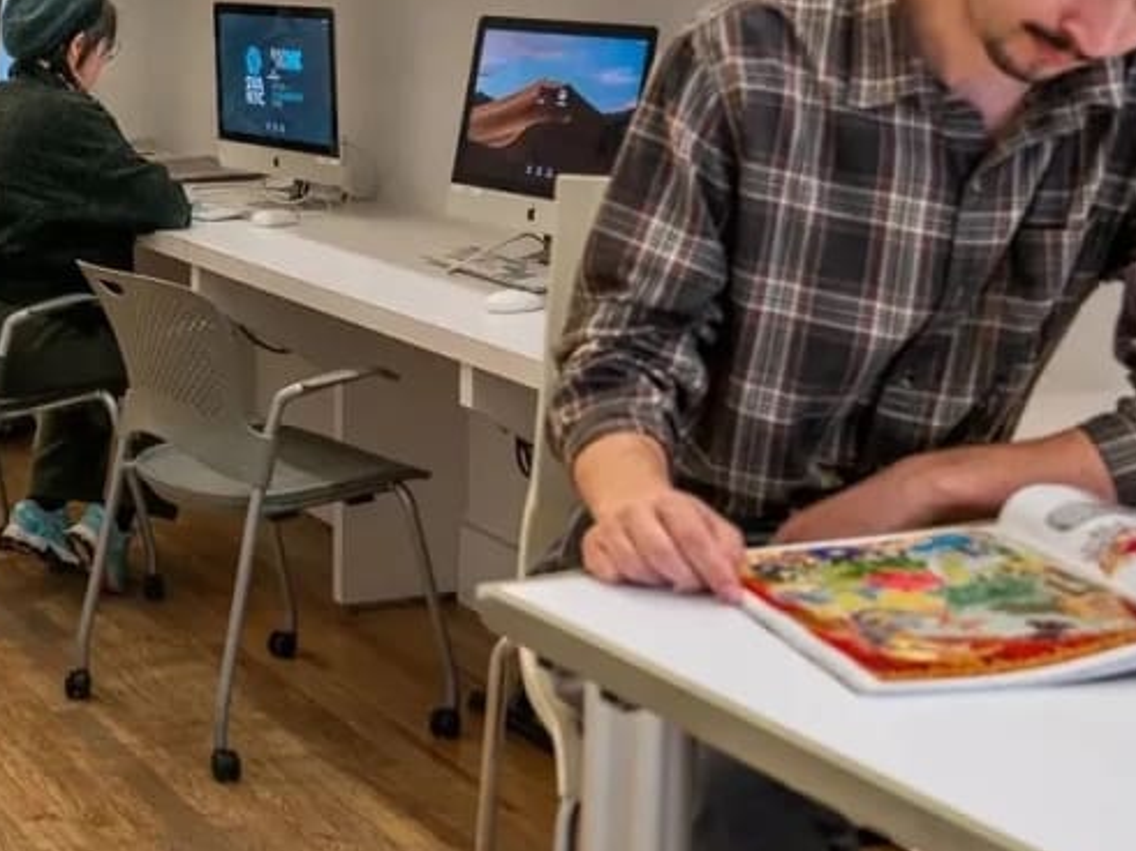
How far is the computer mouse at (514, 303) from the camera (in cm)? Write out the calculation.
Opposite edges: (485, 302), (543, 302)
Real size: about 8.7 cm
Size in pixels = 543 - 485 = 58 px
Focal length: about 2320 px
Distance = focal length * real size / size in pixels = 2320 * 8.7 / 58 = 348.0 cm
